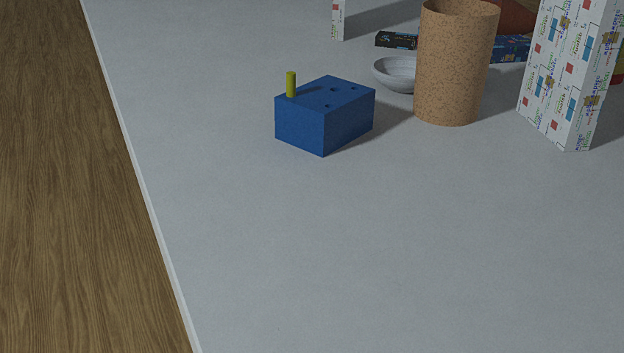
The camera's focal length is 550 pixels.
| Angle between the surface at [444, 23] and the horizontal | 89 deg |
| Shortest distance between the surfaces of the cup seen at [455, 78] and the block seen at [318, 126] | 6.2 cm |
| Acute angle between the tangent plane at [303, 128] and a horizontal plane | 90 deg |
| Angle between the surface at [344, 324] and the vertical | 90 deg |
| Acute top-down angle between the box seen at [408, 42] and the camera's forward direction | 73 deg |
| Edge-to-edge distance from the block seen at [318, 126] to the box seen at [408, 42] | 26.7 cm |
